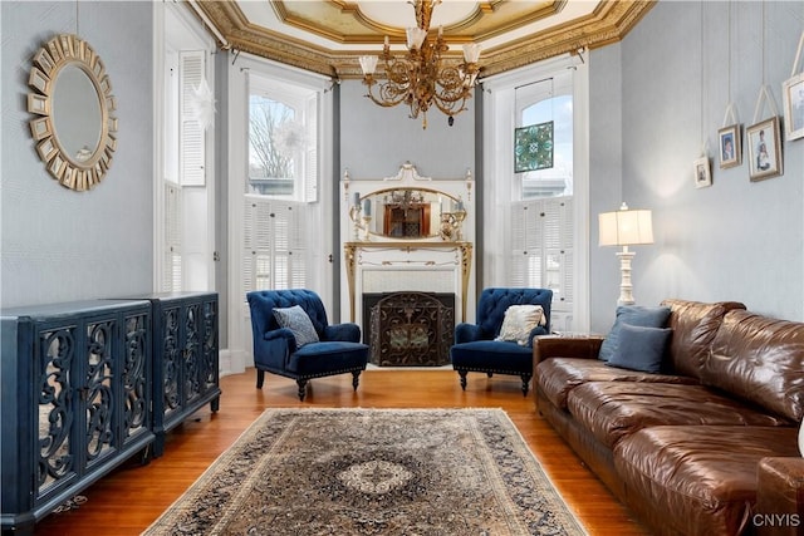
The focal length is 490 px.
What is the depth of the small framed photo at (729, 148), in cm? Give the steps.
Opposite edges: (729, 125), (731, 167)
Physical span ≈ 29.2 cm
Apparent span = √((731 − 729)² + (167 − 125)²) = 42 px
Depth = focal length × physical span ÷ apparent span = 490 × 29.2 ÷ 42 = 340.7 cm
